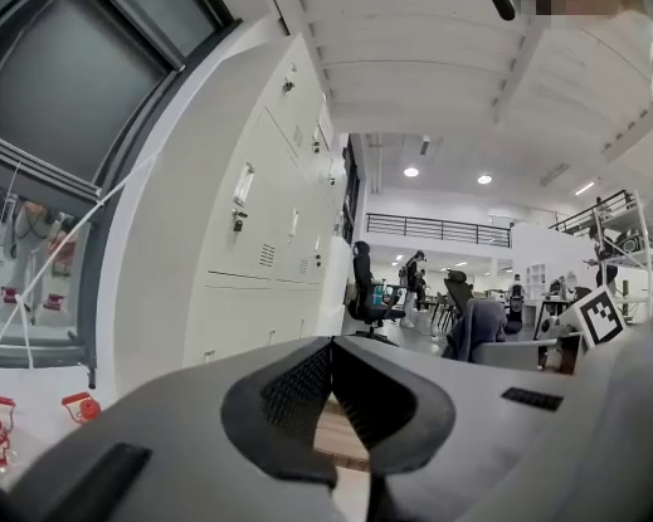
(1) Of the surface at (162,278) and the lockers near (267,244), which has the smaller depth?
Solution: the surface at (162,278)
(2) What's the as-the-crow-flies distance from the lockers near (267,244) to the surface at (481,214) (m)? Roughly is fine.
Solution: roughly 7.51 meters
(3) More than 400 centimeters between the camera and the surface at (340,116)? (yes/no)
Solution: no
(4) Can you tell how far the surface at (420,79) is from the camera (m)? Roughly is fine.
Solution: roughly 1.25 meters
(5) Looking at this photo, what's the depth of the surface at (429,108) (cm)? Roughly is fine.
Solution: roughly 155 centimeters
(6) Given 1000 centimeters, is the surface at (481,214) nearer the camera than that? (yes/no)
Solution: yes
